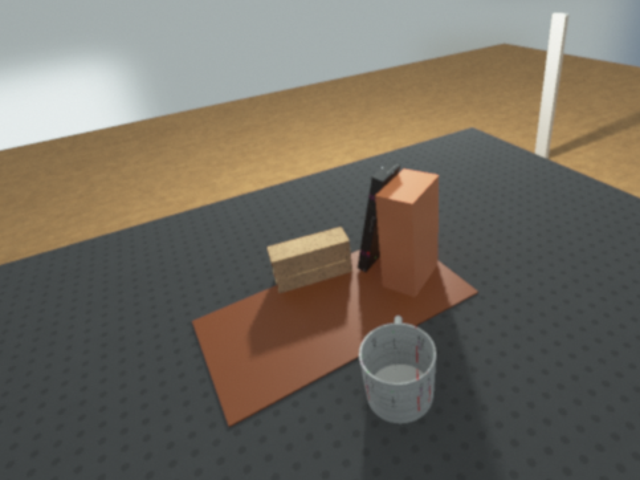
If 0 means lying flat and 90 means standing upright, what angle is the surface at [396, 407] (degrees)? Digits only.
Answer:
87
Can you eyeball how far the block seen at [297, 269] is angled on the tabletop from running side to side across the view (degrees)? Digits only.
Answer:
15
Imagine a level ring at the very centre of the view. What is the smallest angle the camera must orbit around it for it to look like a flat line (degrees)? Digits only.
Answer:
34
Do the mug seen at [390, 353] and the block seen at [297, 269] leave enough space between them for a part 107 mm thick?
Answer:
yes
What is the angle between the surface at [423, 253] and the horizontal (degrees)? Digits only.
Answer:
90
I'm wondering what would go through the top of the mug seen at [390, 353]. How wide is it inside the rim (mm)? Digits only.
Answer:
85
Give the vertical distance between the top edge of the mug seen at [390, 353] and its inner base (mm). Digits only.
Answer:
71
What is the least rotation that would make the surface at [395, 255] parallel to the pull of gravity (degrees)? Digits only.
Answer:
0
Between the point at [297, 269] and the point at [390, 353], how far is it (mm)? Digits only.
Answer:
224
